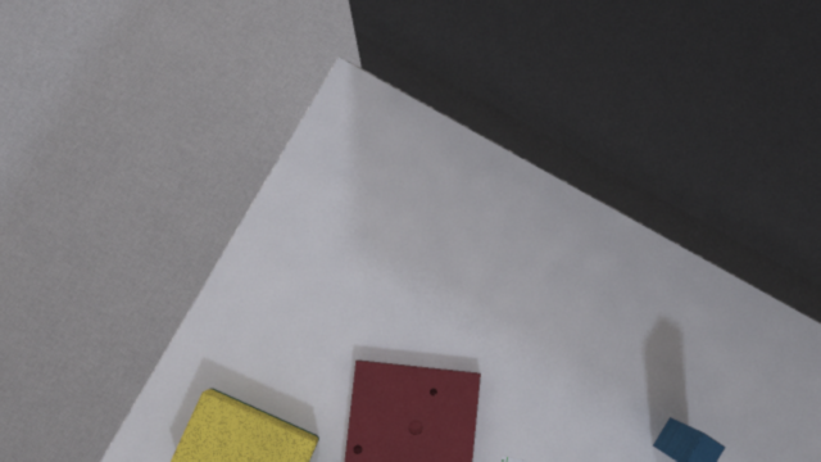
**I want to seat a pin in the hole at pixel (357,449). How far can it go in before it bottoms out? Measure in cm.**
~0.7 cm.

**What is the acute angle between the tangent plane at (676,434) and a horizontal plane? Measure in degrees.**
~90°.

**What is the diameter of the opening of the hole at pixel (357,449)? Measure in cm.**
~0.8 cm.

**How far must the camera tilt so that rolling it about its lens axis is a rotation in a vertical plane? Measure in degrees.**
~85°.

